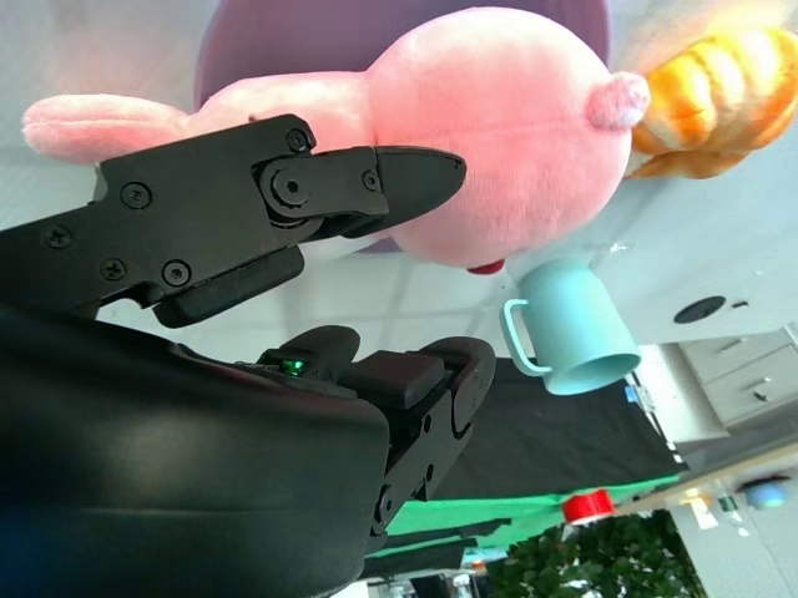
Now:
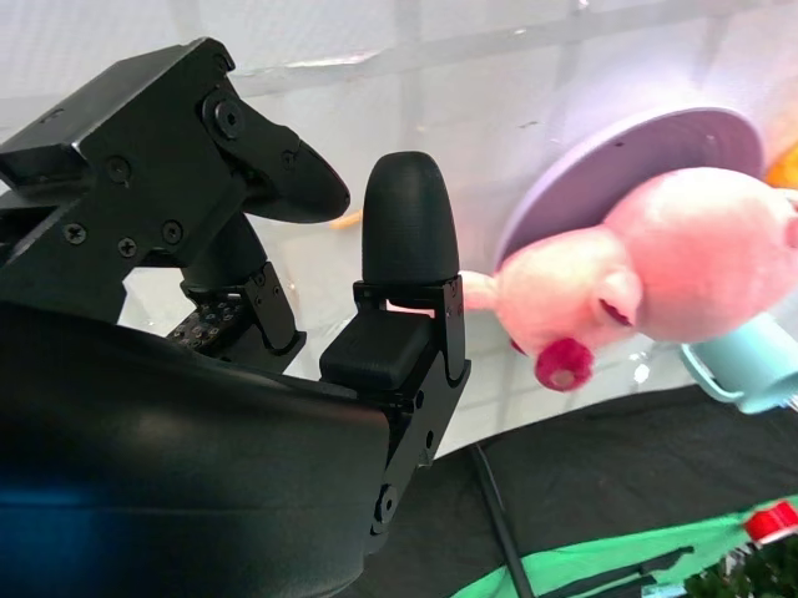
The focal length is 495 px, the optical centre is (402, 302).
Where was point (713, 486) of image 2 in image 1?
[541, 466]
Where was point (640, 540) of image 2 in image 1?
[454, 506]
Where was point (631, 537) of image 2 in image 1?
[444, 503]
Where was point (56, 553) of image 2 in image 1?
on the gripper
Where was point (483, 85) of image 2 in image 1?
out of view
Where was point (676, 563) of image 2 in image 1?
[495, 531]
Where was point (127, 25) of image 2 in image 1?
out of view
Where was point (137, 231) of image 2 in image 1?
on the gripper
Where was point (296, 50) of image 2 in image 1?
out of view
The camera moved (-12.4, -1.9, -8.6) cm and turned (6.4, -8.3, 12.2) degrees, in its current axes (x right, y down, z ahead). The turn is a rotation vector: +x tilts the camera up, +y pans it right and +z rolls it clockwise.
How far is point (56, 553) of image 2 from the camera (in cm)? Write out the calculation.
Match in image 1: it moves with the camera, so can't triangulate
Depth by eye ≈ 5.2 cm
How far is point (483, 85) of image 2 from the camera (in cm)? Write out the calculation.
Match in image 1: out of view, so can't triangulate
Depth by eye ≈ 25.5 cm
